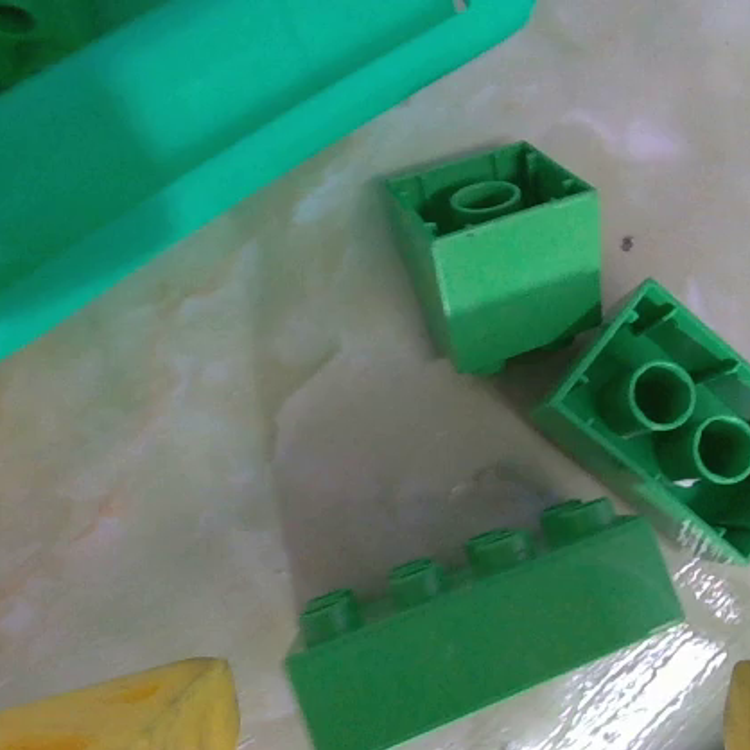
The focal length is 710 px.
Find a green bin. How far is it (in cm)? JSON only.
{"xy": [131, 144], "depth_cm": 10.4}
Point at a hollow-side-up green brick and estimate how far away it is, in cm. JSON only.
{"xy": [688, 422], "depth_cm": 13.7}
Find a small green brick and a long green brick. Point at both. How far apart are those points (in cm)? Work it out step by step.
Small green brick: at (499, 252), depth ≈ 12.3 cm
Long green brick: at (481, 636), depth ≈ 11.4 cm
Difference in the image plane ≈ 6.4 cm
Depth difference = 12.3 − 11.4 = 0.9 cm
Total distance = √(difference in the image plane² + depth difference²) = √(6.4² + 0.9²) = 6.5 cm
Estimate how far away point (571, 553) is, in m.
0.118
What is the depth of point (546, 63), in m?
0.159
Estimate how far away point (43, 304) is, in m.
0.106
